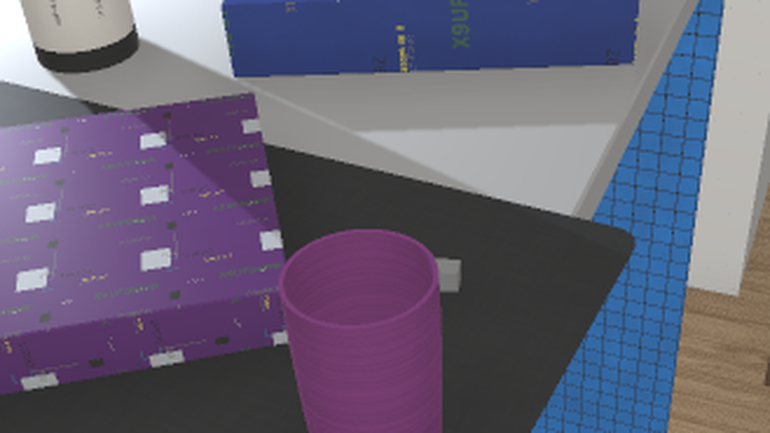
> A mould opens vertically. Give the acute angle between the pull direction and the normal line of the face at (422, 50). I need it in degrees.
about 90°
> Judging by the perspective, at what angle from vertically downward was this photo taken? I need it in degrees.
about 55°
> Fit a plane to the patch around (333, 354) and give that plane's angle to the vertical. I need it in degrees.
about 0°
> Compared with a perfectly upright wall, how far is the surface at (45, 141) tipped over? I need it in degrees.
about 90°
